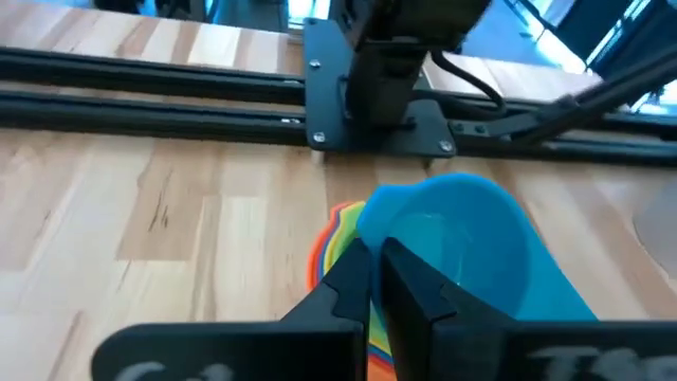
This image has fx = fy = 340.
- Who's farther from the camera here, the surface at [382, 251] or the teal cup at [455, 249]?
= teal cup at [455, 249]
- Depth check: which is nearer the camera, the surface at [360, 137] or the surface at [225, 252]?
= surface at [225, 252]
- Can you tell how far the surface at [219, 131] is from the camera? [inches] Leave out the unit.
= 11.0
- From the camera, how far is the surface at [522, 116]? [inches] Leave out the unit.
= 12.3
